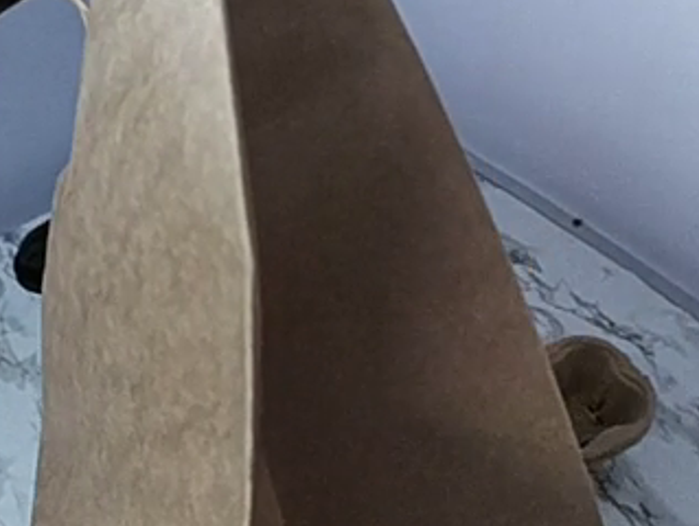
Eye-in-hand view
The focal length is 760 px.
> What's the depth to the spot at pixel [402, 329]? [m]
Its depth is about 0.174 m.
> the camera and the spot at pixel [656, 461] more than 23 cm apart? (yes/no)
yes
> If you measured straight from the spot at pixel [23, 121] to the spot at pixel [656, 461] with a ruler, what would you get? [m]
Close to 0.758 m.
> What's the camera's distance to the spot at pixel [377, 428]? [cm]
It's roughly 16.7 cm from the lens.
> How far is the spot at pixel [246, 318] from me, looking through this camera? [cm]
The depth is 8.8 cm.
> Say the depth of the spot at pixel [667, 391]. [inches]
23.7 in or so.
